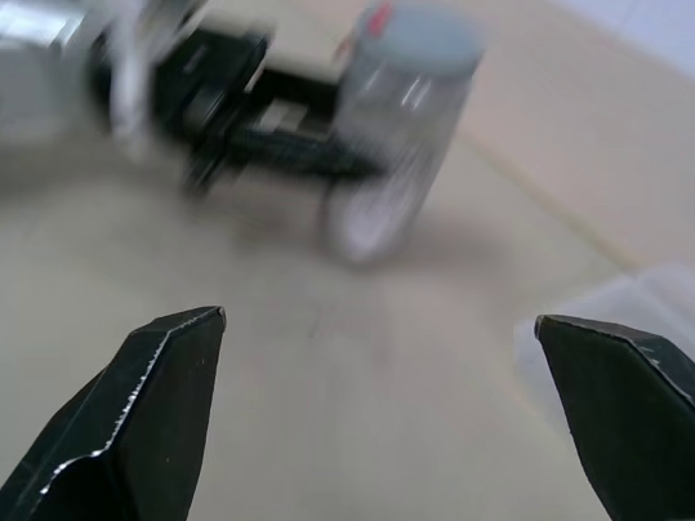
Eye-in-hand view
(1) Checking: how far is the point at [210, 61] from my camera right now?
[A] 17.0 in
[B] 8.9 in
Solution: [B]
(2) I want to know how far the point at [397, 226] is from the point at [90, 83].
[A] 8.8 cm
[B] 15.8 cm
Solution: [B]
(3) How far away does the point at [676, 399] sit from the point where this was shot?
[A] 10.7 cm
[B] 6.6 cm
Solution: [B]
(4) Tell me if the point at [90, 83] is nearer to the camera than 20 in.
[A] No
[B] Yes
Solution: [B]
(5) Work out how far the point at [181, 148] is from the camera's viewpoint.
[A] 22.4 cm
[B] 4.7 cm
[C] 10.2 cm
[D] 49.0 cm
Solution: [A]
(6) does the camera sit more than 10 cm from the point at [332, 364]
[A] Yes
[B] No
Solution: [A]
